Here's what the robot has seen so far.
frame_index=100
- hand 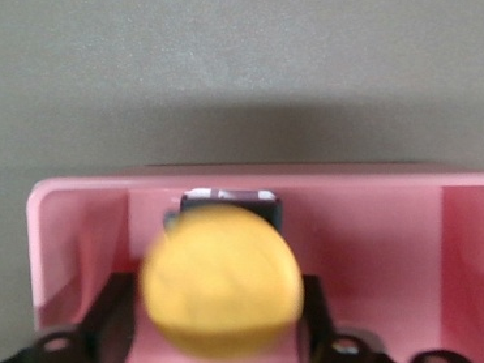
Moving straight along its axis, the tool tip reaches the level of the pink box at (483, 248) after 11 mm.
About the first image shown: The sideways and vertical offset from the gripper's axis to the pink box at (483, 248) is 91 mm to the right and 14 mm up.
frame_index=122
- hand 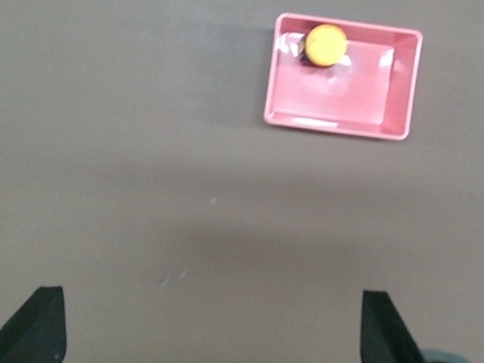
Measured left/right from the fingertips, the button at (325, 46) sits 86 mm to the right.
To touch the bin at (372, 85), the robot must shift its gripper 151 mm to the right, 51 mm up and 412 mm forward.
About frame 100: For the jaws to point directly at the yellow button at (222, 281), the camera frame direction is up.
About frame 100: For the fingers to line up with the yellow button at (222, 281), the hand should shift 3 mm to the right.
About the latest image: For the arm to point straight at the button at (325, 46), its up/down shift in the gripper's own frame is 92 mm up.
